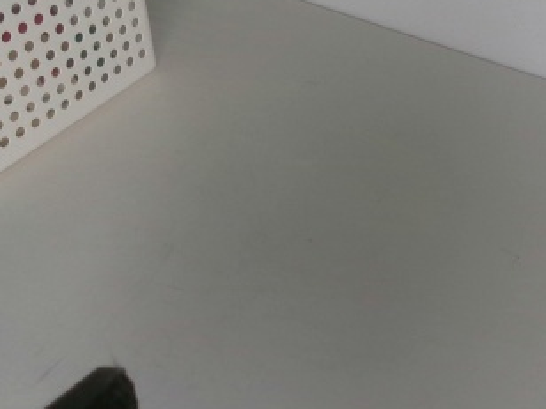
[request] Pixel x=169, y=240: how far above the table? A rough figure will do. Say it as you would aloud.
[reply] zero centimetres
